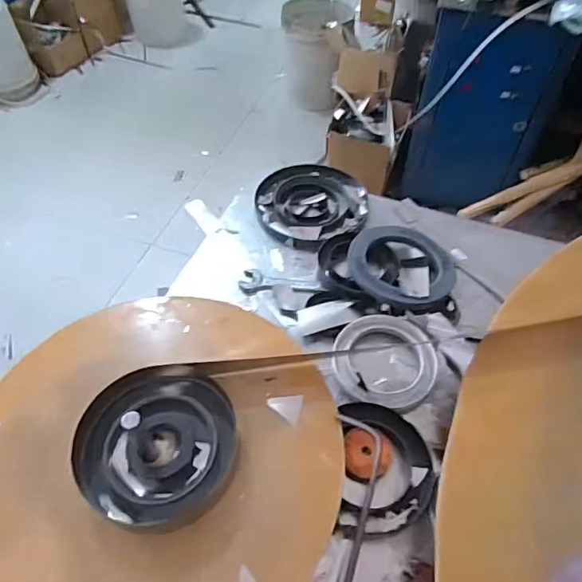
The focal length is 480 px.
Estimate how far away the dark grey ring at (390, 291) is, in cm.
70.7
